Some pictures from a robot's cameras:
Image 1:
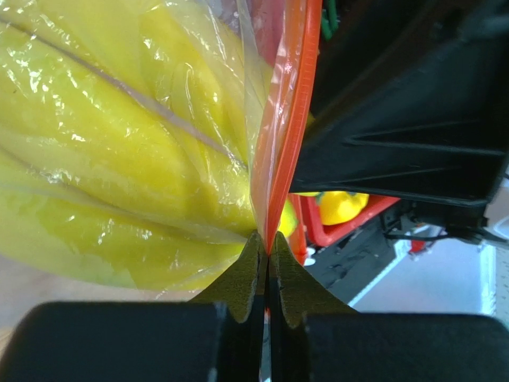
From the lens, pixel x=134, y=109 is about 18.2 cm away.
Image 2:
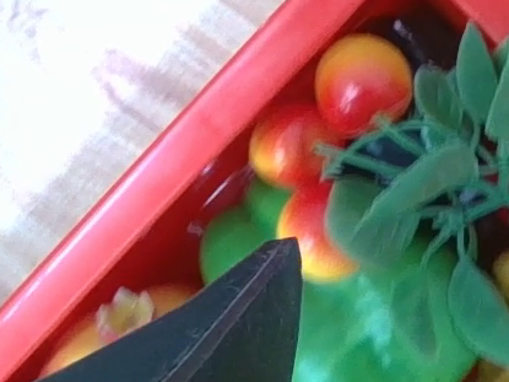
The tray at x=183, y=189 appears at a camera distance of 20.5 cm.
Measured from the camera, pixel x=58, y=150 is 28.9 cm away.
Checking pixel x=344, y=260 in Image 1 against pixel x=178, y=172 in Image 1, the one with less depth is pixel x=178, y=172 in Image 1.
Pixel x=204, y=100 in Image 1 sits 17.6 cm from the camera.
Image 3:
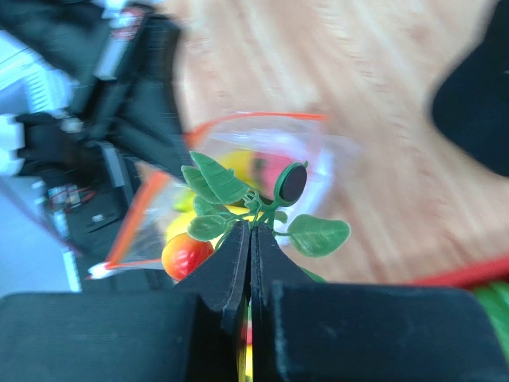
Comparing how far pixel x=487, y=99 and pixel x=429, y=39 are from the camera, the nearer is pixel x=487, y=99.
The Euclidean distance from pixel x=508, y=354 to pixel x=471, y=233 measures 14.1 cm.
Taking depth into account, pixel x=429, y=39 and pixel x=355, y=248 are 30.8 cm apart.
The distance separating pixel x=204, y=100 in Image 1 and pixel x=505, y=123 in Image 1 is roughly 12.9 cm.
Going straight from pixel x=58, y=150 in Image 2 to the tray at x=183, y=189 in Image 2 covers 9.8 cm.
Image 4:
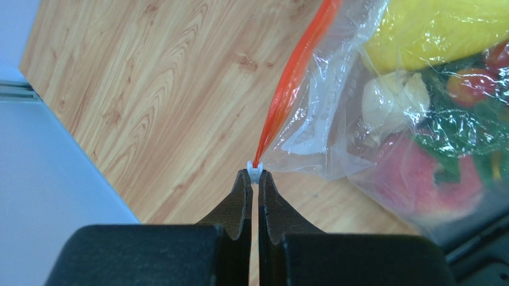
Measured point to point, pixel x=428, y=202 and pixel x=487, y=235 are 6.0 cm apart.
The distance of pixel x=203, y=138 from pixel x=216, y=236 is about 34.3 cm.
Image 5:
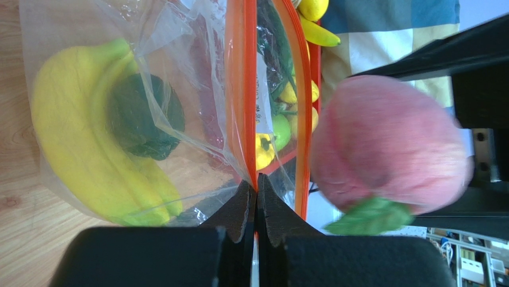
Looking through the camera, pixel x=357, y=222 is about 12.1 cm away.
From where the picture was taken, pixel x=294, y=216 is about 8.7 cm away.
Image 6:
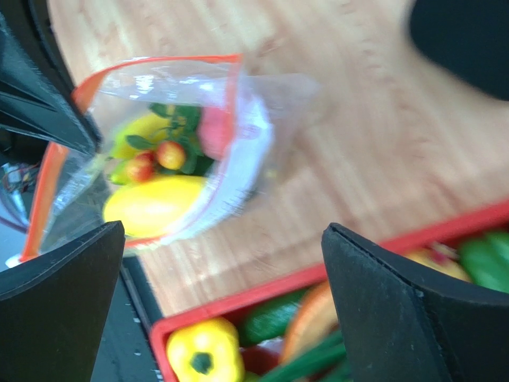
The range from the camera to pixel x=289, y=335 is 33.8 cm.
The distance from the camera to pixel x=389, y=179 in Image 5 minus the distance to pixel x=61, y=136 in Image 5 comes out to -13.4 cm.
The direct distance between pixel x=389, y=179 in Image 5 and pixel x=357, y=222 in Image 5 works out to 2.9 cm.
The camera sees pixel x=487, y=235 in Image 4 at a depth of 25.5 cm.
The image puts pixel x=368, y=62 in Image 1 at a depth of 13.4 cm.
